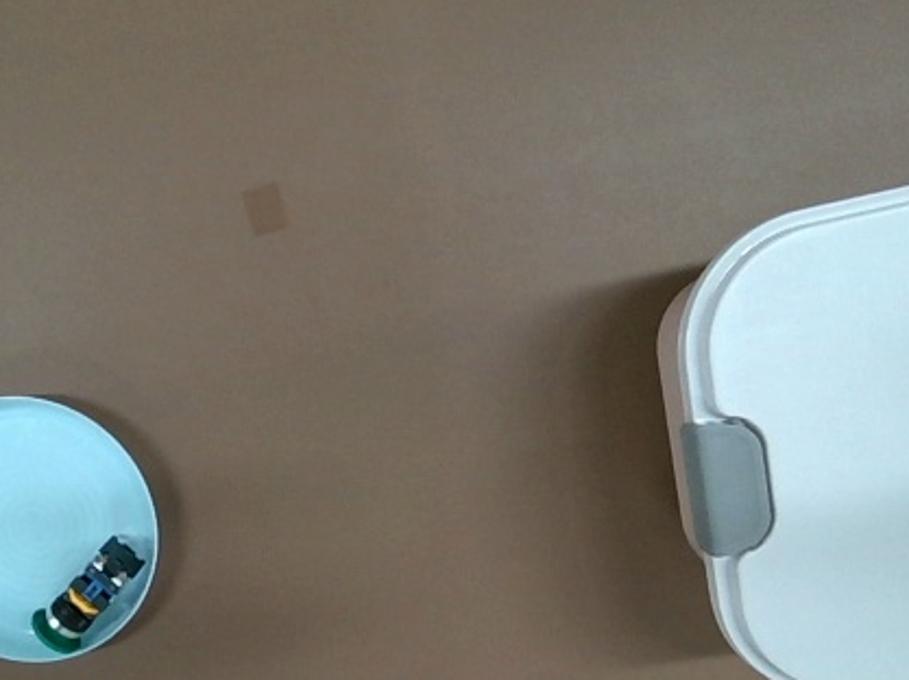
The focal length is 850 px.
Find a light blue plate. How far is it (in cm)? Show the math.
Location: (14, 491)
Edges: (26, 397), (26, 661)
Span in the image = 661 − 397 = 264 px
Actual span ≈ 18.3 cm
Depth = focal length × actual span ÷ span in the image = 850 × 18.3 ÷ 264 = 58.9 cm
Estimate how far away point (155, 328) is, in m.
0.558
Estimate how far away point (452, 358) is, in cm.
54.6
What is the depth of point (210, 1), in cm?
52.3
